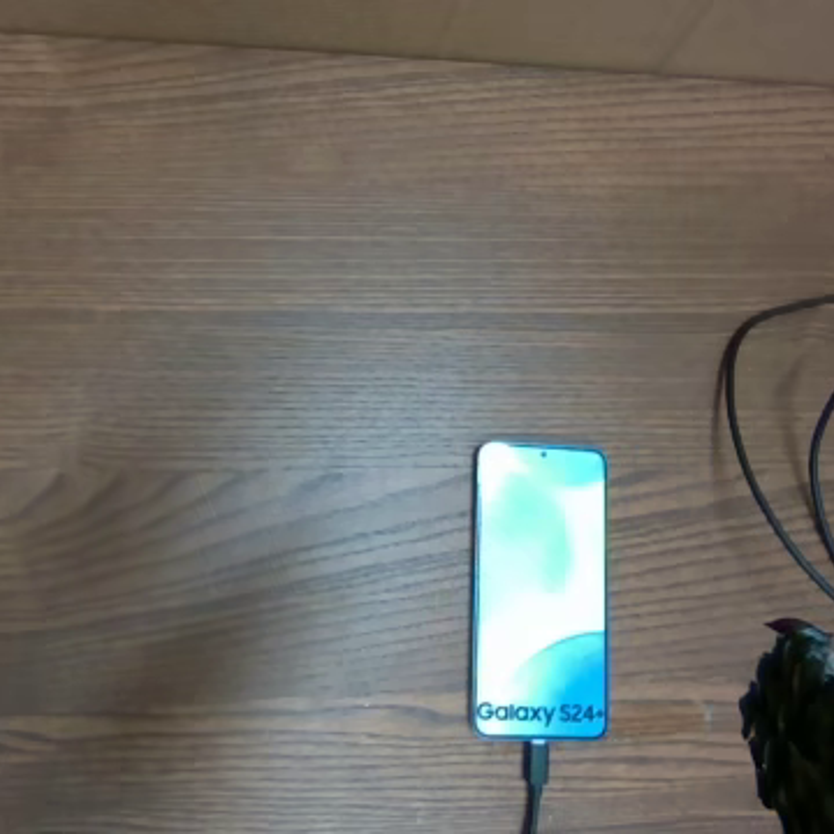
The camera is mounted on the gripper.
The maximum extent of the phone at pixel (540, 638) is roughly 15.7 cm.
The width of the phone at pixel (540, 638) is 7.5 cm.
